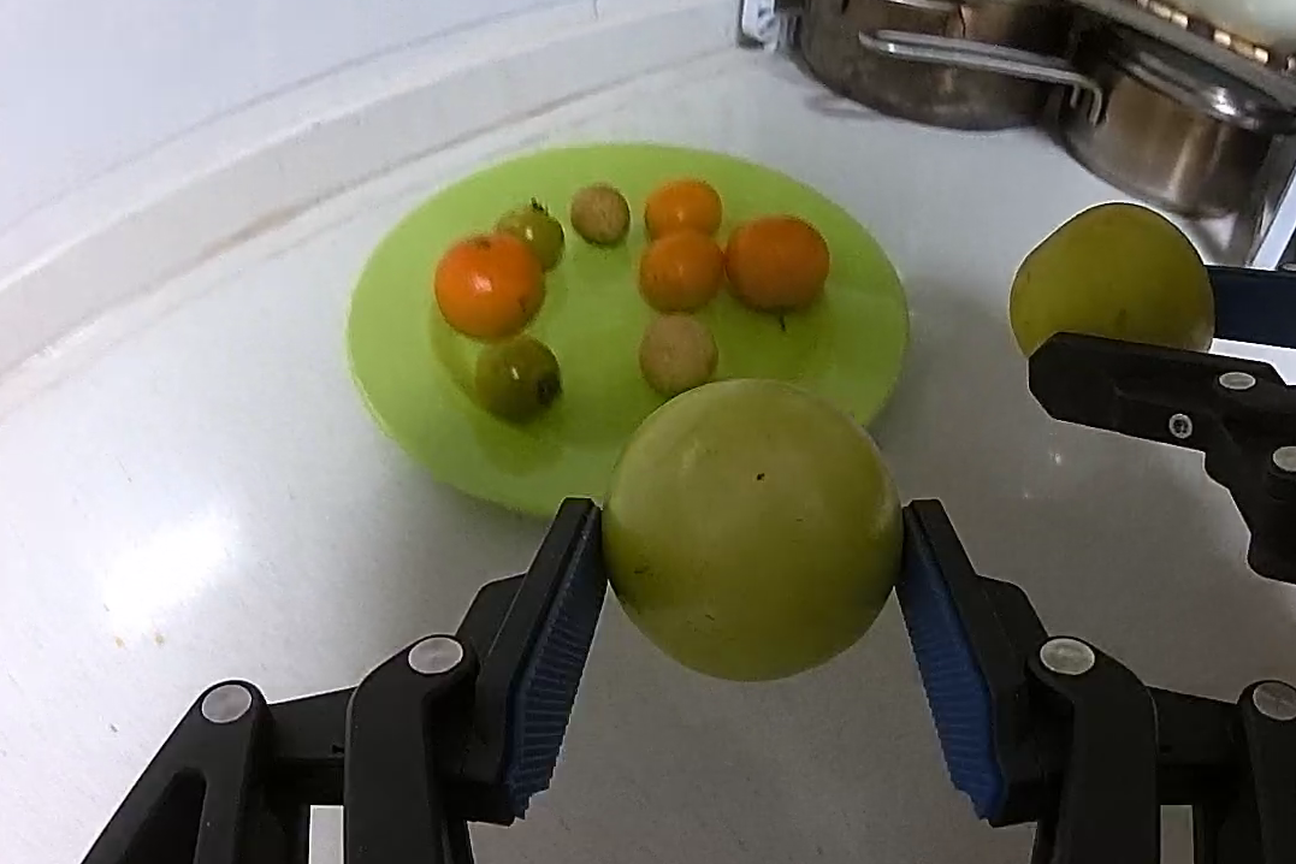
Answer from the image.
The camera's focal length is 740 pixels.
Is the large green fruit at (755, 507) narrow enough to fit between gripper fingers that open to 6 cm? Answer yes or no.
Yes
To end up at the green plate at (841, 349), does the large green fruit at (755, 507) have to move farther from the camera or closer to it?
Farther
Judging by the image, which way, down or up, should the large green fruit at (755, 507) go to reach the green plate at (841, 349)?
Up
